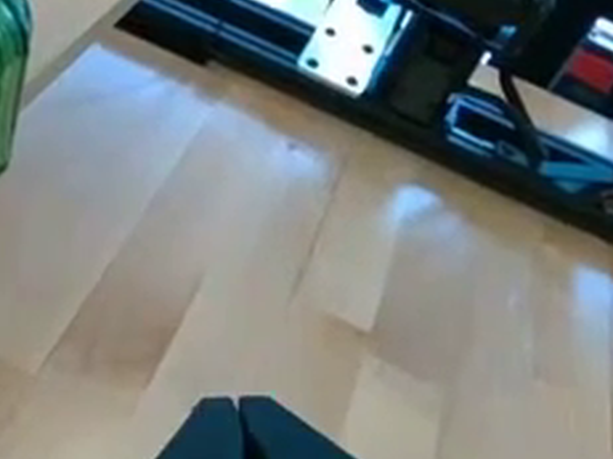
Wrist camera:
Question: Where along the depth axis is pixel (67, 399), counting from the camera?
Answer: It's about 36.8 cm away.

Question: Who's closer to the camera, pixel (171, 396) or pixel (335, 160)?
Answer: Pixel (171, 396) is nearer.

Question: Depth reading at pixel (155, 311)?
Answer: Approximately 42.6 cm.

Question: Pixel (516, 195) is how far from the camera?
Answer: 62.8 cm, roughly.

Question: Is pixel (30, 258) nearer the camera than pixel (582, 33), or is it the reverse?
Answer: It's pixel (30, 258).

